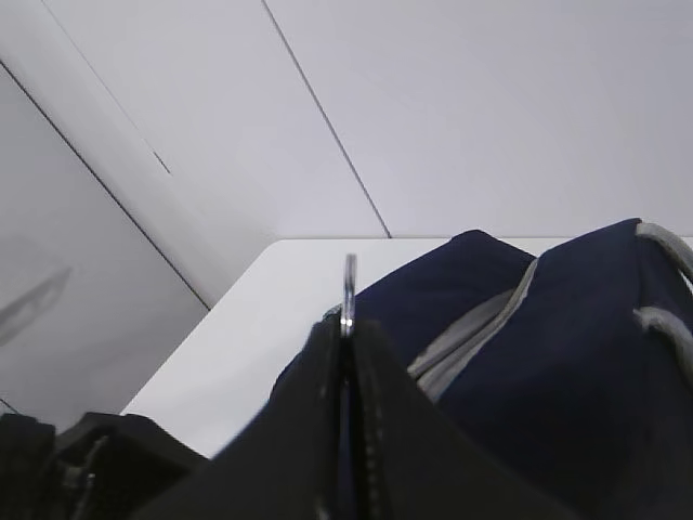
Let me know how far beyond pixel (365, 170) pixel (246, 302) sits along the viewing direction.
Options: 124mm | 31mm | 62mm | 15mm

124mm

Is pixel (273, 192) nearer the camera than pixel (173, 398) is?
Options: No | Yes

No

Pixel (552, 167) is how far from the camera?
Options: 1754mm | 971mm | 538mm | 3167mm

538mm

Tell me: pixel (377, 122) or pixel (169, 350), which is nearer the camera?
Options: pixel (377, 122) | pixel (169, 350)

pixel (377, 122)

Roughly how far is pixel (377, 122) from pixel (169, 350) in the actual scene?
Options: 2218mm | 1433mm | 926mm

926mm

